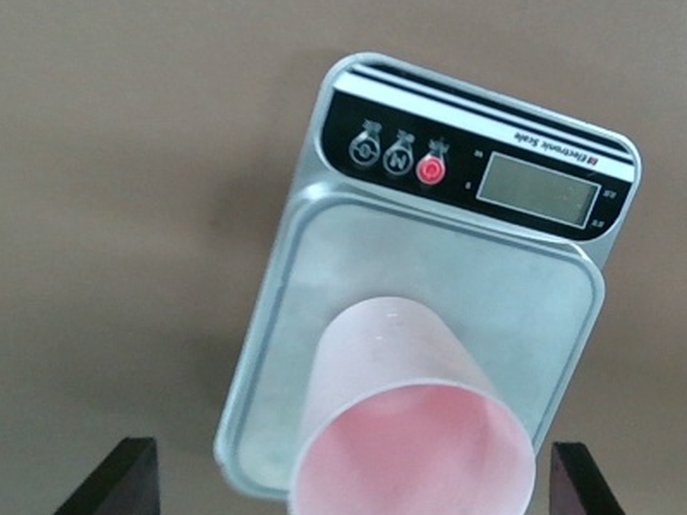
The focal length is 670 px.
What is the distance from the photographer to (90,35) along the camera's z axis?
26.2 cm

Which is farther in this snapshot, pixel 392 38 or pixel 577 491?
pixel 392 38

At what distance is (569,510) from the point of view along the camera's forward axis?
13.3cm

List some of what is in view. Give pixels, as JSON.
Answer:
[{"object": "cup", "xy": [413, 457]}]

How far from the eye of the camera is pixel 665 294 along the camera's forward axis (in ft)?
1.103

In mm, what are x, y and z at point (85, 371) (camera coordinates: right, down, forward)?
(-118, 52, 320)

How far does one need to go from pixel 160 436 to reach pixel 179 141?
148mm

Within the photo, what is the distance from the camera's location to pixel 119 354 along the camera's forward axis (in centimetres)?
31.9

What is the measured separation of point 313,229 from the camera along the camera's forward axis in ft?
0.881

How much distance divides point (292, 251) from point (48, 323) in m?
0.120

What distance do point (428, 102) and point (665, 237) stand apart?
0.490 ft

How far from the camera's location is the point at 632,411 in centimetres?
36.3

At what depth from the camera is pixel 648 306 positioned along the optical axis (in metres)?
0.338

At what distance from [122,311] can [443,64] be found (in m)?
0.180

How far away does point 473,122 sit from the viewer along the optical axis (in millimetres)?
273

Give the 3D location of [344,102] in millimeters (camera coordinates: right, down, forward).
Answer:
(1, -62, 263)

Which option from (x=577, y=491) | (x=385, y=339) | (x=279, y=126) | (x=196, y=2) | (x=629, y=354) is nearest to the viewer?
(x=577, y=491)

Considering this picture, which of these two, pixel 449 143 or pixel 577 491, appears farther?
pixel 449 143
